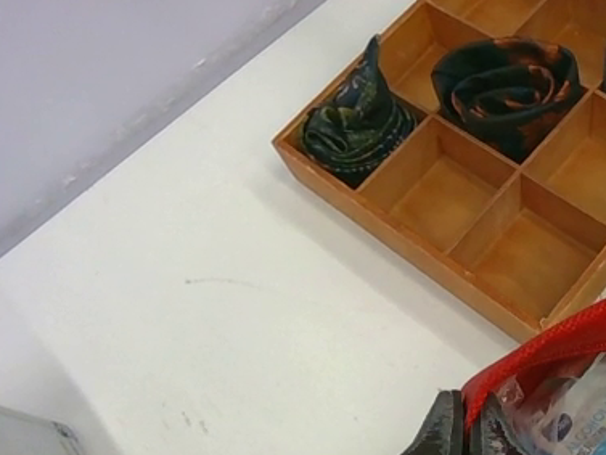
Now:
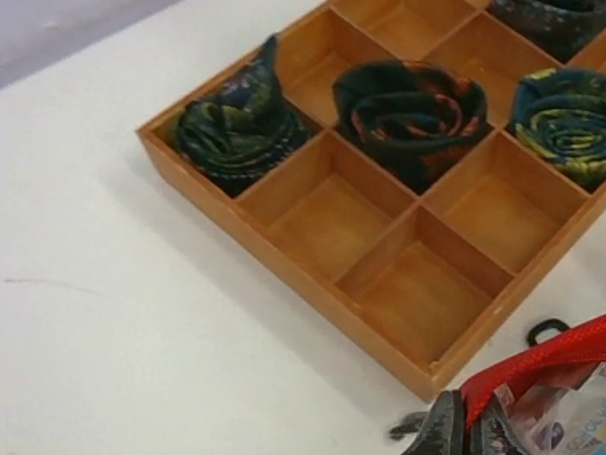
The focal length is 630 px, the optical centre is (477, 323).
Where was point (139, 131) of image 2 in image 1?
[274, 141]
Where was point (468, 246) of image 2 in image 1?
[570, 207]
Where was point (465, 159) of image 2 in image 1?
[561, 124]
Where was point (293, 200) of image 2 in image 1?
[408, 184]
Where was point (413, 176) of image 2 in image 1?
[513, 147]
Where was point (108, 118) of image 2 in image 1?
[250, 134]
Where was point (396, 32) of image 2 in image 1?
[491, 13]
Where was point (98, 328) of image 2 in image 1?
[258, 315]
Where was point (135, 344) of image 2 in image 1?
[288, 326]
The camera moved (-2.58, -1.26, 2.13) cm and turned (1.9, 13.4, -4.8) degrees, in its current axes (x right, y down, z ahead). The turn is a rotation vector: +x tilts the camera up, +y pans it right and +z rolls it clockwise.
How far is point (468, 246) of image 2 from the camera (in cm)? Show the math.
In image 1: (570, 207)
Lens distortion: small
Corrected for the turn = (570, 207) rotated by (-1.9, -13.4, 4.8) degrees = (430, 231)
Parallax in x = 430 - 468 = -38 px
Pixels from centre = 430 - 477 = -47 px
Depth = (focal length * move right - pixels from centre * move ahead) / parallax = (630 * (-2.58) - (-47) * 2.13) / (-38) = (-1625.4 - (-100.11)) / (-38) = -1525.29 / (-38) = 40.1 cm
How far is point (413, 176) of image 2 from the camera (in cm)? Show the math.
In image 1: (513, 147)
Lens distortion: small
Corrected for the turn = (513, 147) rotated by (-1.9, -13.4, 4.8) degrees = (379, 165)
Parallax in x = 379 - 413 = -34 px
Pixels from centre = 379 - 477 = -98 px
Depth = (focal length * move right - pixels from centre * move ahead) / parallax = (630 * (-2.58) - (-98) * 2.13) / (-34) = (-1625.4 - (-208.74)) / (-34) = -1416.66 / (-34) = 41.7 cm
